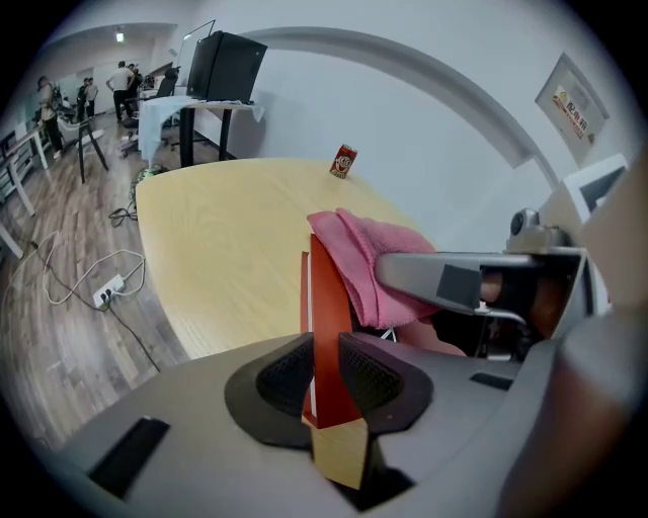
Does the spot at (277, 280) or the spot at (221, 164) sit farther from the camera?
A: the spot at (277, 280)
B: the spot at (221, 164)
B
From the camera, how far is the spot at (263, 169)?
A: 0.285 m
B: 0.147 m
A
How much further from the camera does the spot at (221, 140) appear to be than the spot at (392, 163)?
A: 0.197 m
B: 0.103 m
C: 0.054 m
A
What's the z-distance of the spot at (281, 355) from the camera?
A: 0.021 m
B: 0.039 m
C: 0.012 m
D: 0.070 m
D
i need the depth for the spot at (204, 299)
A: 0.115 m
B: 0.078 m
A
